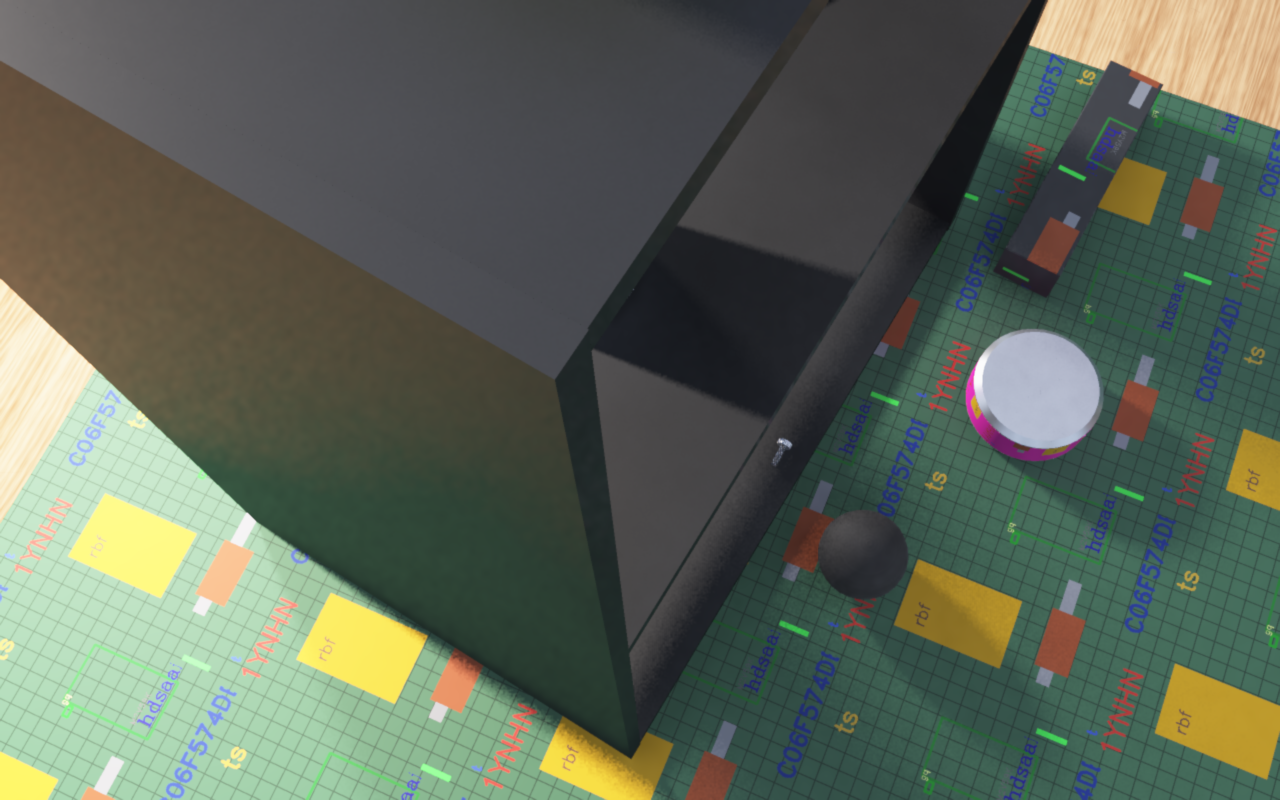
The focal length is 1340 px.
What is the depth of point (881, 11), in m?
0.639
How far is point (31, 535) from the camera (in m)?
0.894
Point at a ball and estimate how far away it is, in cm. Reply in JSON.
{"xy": [863, 554], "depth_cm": 82.4}
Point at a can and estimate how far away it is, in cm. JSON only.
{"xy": [1034, 395], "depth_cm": 88.2}
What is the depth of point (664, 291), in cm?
58.9
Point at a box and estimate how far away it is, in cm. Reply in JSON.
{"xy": [1078, 179], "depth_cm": 93.6}
